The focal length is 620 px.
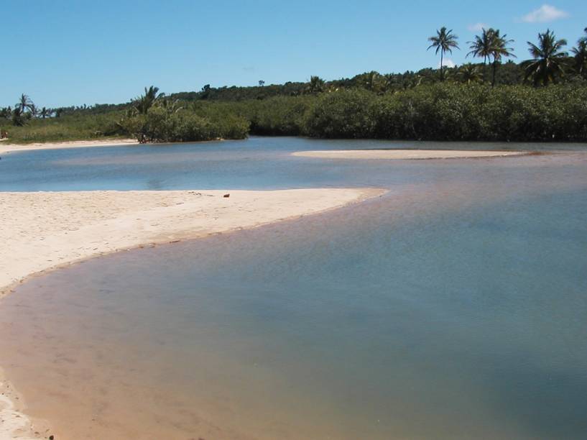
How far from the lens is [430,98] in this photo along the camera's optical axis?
58531mm

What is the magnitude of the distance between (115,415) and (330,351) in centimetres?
275

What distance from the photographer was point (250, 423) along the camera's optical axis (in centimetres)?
579

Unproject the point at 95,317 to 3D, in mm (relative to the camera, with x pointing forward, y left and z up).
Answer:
(9008, 2862, -1405)

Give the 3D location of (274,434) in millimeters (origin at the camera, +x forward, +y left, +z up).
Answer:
(5574, 167, -1916)

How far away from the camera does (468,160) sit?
1401 inches

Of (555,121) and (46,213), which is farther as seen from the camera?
(555,121)

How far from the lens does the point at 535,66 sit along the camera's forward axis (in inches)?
2494

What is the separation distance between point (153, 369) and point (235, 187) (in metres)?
17.9

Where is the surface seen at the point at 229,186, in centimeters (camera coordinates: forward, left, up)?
(2514, 258, 135)

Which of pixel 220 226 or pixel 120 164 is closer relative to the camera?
pixel 220 226

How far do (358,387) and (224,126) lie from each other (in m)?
71.1

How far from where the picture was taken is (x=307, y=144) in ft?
207

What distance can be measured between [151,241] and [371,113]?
183 feet

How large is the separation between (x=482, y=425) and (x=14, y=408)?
4.41m

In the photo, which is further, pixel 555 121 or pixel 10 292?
pixel 555 121

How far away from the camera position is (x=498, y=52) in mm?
73250

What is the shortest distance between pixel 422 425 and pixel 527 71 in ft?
213

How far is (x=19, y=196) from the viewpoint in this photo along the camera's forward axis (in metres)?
21.0

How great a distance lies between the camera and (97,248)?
13.1 meters

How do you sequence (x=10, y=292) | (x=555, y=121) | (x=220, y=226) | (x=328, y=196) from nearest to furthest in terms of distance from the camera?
(x=10, y=292), (x=220, y=226), (x=328, y=196), (x=555, y=121)

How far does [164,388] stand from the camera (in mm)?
6594

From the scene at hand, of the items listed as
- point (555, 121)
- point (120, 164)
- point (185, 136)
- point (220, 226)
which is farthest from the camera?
point (185, 136)
